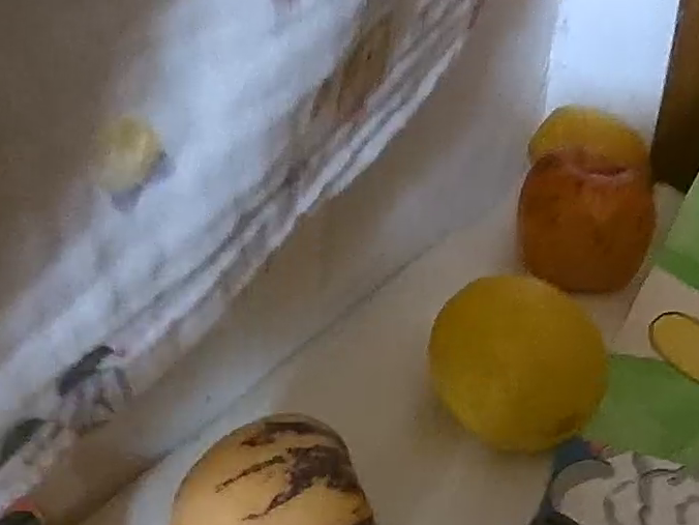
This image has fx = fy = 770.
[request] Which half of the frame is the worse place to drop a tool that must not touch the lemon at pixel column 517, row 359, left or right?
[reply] Right.
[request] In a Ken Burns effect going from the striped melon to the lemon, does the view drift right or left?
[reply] Right.
